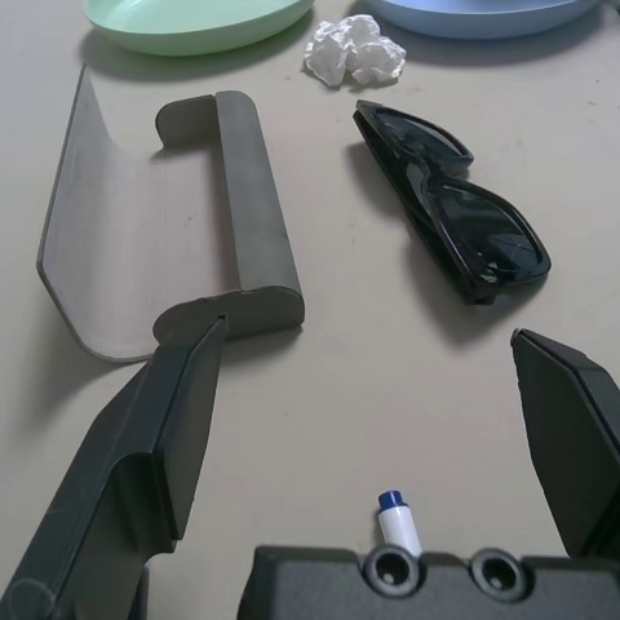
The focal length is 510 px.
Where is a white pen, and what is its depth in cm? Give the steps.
Location: (394, 522)
Endpoints: (380, 530), (413, 520)
Size in pixels = sqrt((413 - 380)^2 + (530 - 520)^2) = 34 px
Actual size ≈ 1.1 cm
Distance from the camera = focal length * actual size / size in pixels = 510 * 1.1 / 34 = 16.5 cm
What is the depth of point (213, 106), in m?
0.29
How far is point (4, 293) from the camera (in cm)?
23.3
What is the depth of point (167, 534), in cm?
8.8
